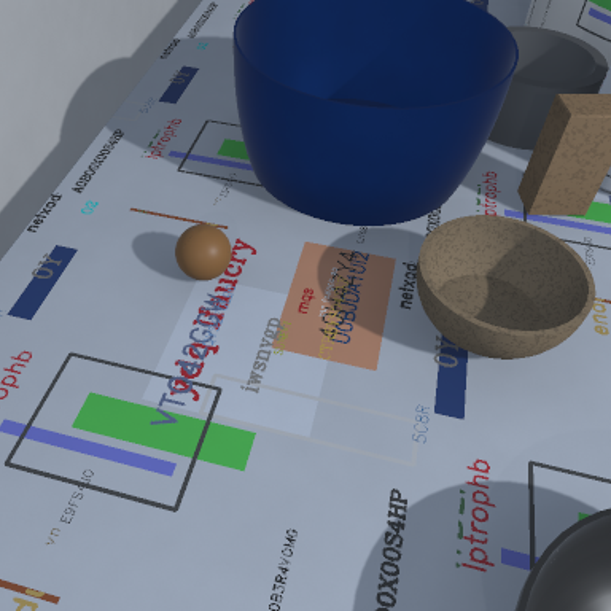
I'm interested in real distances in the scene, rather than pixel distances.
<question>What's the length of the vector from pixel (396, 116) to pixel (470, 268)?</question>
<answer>9.5 cm</answer>
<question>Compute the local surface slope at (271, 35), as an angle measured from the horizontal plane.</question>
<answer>87°</answer>
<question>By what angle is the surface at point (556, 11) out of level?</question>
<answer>89°</answer>
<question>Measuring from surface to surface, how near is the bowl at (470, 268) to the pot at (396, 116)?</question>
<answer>3.6 cm</answer>
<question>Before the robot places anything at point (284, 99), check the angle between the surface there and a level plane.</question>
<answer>90°</answer>
